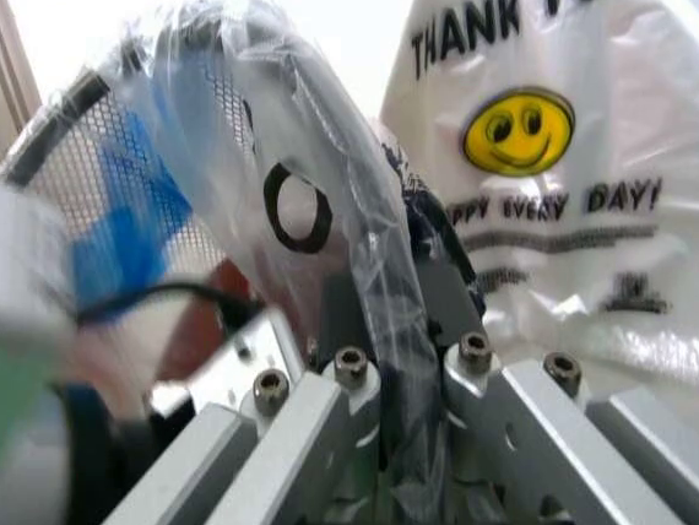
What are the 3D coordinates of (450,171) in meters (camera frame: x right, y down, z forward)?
(0.105, -0.072, 0.416)

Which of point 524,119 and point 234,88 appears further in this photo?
point 524,119

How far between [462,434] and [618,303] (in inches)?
13.22

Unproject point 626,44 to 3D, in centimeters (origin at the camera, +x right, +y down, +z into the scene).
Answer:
(20.8, -12.3, 29.9)

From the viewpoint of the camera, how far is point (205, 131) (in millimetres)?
142

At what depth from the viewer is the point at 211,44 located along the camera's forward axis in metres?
0.122

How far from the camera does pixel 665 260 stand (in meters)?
0.321

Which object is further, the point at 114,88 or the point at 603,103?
the point at 603,103

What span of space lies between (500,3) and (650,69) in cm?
13.0

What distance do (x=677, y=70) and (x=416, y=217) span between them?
0.278 metres

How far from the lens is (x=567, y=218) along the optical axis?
1.181 feet

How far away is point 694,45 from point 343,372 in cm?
33.0

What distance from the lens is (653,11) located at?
0.932 ft

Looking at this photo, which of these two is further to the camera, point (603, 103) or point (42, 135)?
point (603, 103)

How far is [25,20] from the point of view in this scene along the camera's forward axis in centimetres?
64.9

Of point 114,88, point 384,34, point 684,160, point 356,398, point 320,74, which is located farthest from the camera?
point 384,34

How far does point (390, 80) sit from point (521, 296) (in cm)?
21.7

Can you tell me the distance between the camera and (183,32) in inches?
4.94

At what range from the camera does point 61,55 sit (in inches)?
25.36

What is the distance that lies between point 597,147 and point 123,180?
13.69 inches

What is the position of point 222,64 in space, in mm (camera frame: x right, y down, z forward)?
(-40, -47, 124)

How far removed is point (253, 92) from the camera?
114 millimetres

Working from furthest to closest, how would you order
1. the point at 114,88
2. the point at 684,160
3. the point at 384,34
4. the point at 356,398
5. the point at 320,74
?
the point at 384,34, the point at 684,160, the point at 114,88, the point at 320,74, the point at 356,398
